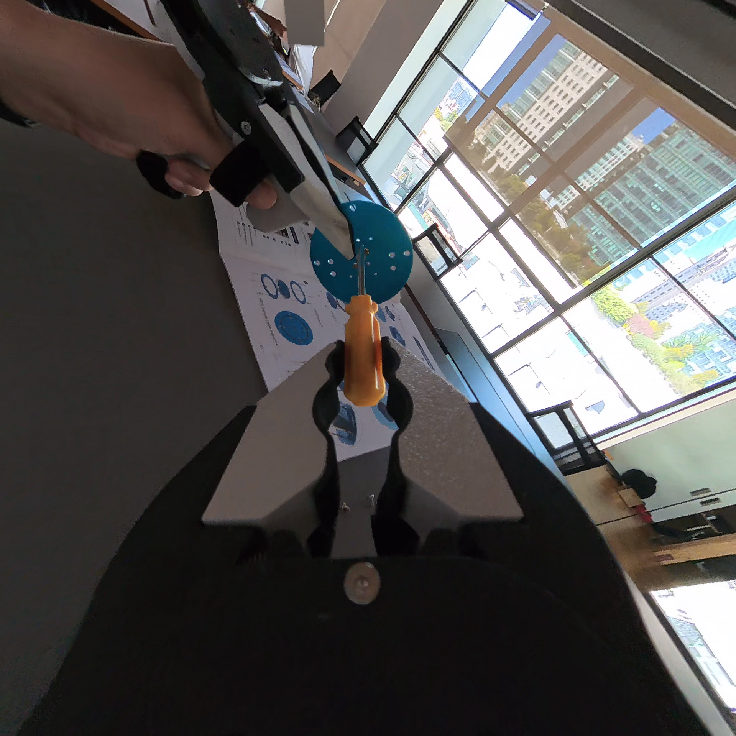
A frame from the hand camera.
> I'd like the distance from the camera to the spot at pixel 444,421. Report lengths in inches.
~3.5 in
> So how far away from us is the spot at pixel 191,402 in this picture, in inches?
~7.4 in
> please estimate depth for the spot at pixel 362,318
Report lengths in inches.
~6.0 in
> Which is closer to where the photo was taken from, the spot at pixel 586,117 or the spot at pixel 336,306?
The spot at pixel 336,306
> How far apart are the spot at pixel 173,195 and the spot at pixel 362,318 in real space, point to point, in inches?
~7.5 in
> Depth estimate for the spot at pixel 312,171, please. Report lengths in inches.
~7.9 in
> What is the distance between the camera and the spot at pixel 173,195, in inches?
~8.9 in
